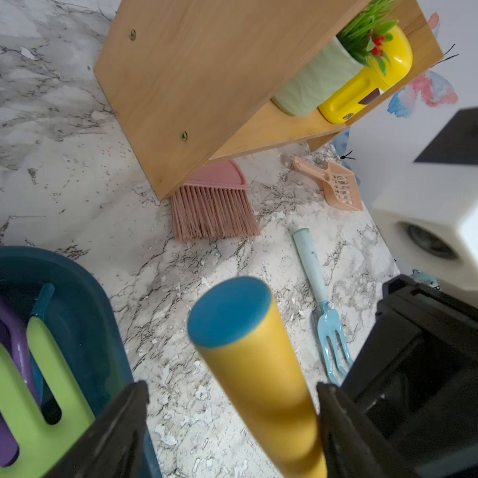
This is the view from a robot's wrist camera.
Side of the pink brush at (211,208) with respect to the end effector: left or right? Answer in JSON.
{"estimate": "left"}
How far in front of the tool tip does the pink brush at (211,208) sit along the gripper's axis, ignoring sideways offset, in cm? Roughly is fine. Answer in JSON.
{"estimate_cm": 24}
